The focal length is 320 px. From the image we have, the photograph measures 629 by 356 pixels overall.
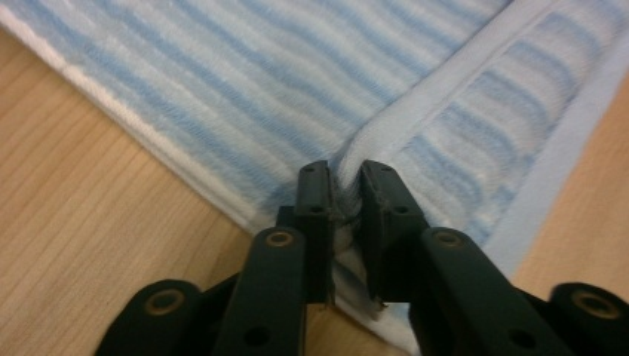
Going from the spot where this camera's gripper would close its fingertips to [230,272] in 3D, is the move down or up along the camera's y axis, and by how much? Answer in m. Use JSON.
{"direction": "down", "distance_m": 0.026}

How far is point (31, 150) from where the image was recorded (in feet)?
0.388

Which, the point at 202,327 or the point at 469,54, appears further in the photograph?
the point at 469,54

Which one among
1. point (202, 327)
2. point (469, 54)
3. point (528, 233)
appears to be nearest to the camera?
point (202, 327)

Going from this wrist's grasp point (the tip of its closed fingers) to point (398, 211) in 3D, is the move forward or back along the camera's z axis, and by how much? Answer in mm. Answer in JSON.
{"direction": "back", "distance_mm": 34}

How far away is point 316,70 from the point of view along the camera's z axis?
0.370 feet

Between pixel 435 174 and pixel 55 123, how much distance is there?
14.0 centimetres

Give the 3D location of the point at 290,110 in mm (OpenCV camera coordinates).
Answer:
(-8, -22, 106)

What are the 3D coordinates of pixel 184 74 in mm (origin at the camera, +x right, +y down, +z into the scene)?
(-42, -33, 103)

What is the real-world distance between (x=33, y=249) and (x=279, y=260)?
0.328 ft

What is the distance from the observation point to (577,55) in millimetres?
128

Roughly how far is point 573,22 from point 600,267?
9.9 cm

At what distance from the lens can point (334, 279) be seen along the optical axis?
9.2cm

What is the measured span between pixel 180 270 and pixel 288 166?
0.171 ft

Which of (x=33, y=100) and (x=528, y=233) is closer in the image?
(x=528, y=233)

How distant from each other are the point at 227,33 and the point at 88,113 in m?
0.064

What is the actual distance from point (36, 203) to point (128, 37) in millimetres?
69

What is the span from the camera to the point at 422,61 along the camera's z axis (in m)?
0.121

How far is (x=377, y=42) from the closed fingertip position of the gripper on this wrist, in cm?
5.9

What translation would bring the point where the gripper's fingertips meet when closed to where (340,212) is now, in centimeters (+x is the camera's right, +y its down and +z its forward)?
(-0.3, 0.4, -1.6)

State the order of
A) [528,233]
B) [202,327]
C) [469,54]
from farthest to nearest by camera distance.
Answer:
[469,54], [528,233], [202,327]

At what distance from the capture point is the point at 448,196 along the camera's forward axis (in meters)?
0.101

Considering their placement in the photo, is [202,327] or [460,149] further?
[460,149]

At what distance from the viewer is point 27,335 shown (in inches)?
4.03

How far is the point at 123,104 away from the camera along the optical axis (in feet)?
0.367

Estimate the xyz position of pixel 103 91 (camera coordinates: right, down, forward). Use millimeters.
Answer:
(-78, -32, 118)

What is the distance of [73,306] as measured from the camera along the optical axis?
10.5cm
